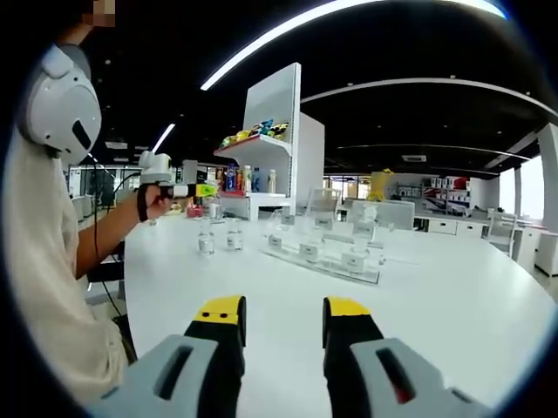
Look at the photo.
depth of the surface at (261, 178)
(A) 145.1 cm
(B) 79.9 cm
A
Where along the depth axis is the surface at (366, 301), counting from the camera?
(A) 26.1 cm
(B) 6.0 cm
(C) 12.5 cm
A
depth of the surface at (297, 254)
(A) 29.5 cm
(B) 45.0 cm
B
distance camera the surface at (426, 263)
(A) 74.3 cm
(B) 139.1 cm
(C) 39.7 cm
C
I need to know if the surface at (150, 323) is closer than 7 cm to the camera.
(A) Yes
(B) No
B
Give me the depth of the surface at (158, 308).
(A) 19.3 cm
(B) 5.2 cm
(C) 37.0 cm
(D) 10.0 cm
A
